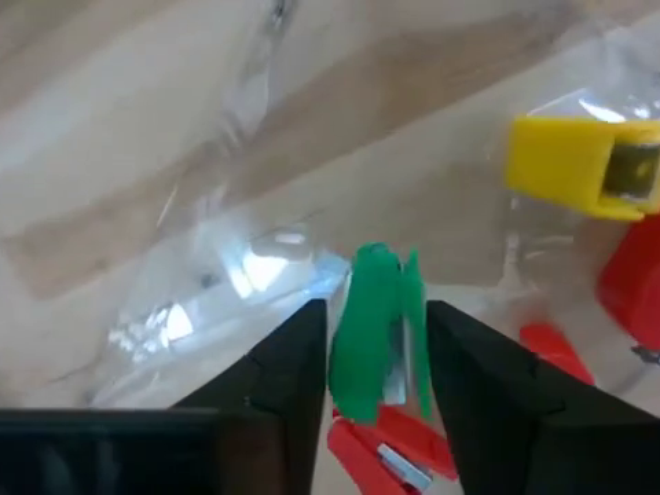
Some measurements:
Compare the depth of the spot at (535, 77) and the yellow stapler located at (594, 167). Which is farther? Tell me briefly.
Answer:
The spot at (535, 77).
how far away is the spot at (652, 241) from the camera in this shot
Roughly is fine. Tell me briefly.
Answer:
Somewhere near 11 centimetres.
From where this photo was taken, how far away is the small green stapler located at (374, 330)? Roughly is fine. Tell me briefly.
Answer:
Maybe 10 centimetres.
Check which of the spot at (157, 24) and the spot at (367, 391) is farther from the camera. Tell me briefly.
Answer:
The spot at (157, 24) is farther.
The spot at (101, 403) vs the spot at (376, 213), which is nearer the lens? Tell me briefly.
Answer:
Should be the spot at (376, 213).
